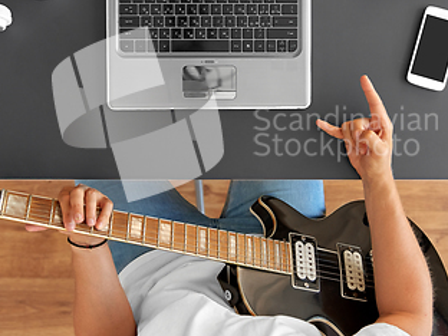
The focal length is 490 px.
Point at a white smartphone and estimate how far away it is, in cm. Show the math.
Location: (434, 48)
Edges: (424, 86), (445, 9)
Size in pixels = sqrt((445 - 424)**2 + (86 - 9)**2) = 80 px
True size ~ 13.4 cm
Distance = focal length * true size / size in pixels = 490 * 13.4 / 80 = 82.1 cm
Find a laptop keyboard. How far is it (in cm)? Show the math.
Location: (210, 17)
Edges: (118, 16), (299, 19)
Size in pixels = sqrt((299 - 118)**2 + (19 - 16)**2) = 181 px
True size ~ 29.3 cm
Distance = focal length * true size / size in pixels = 490 * 29.3 / 181 = 79.3 cm
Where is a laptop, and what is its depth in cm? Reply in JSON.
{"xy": [208, 6], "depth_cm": 78.4}
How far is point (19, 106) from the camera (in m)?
0.797
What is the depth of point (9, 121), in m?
0.795
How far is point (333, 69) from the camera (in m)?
0.815
